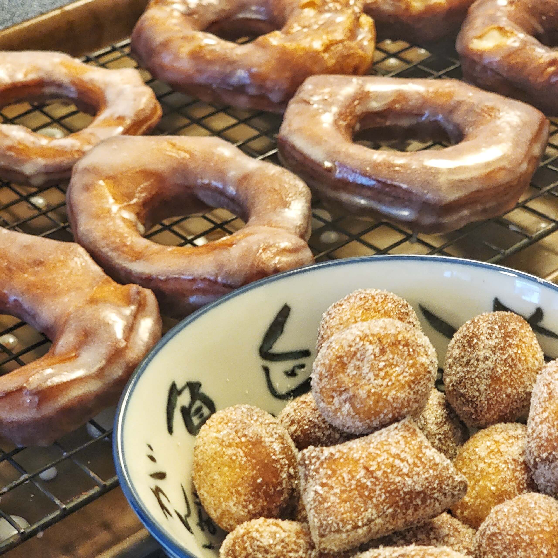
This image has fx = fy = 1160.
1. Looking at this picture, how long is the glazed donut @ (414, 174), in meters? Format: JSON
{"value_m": 0.095}
